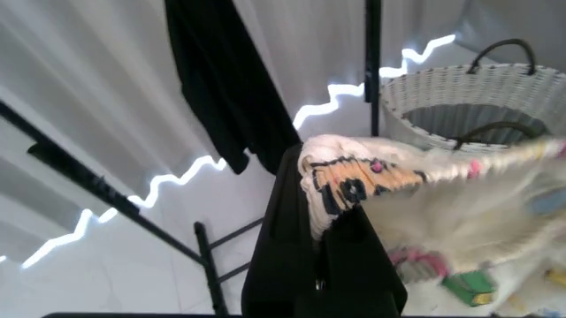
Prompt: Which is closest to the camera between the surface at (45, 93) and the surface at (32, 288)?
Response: The surface at (45, 93)

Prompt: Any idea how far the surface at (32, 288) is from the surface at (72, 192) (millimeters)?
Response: 431 millimeters

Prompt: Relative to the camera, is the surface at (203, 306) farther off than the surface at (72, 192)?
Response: No

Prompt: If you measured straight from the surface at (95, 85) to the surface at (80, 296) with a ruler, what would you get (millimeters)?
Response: 837 millimeters

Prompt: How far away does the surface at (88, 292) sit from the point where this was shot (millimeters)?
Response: 1141 millimeters

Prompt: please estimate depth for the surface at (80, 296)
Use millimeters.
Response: 1139 millimeters

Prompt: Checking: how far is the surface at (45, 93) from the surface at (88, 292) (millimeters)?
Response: 782 millimeters

